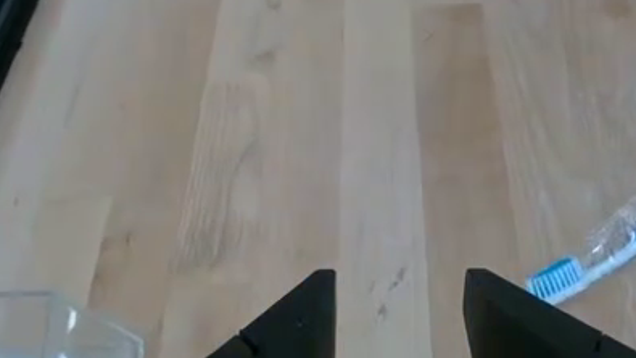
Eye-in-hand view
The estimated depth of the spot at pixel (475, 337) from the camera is 10 centimeters.
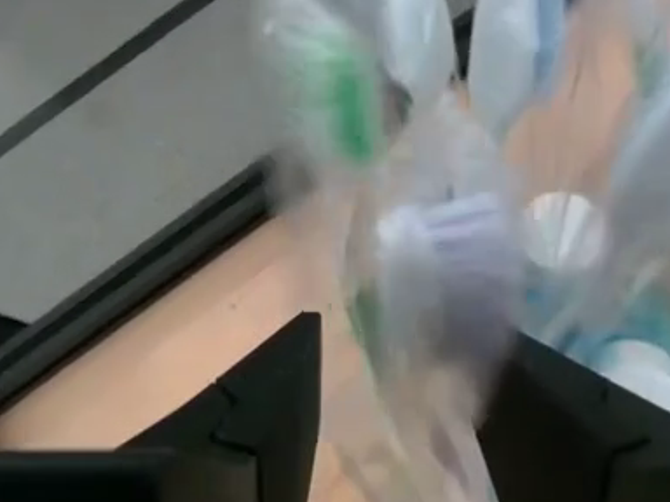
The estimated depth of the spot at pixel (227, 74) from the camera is 131 centimeters.
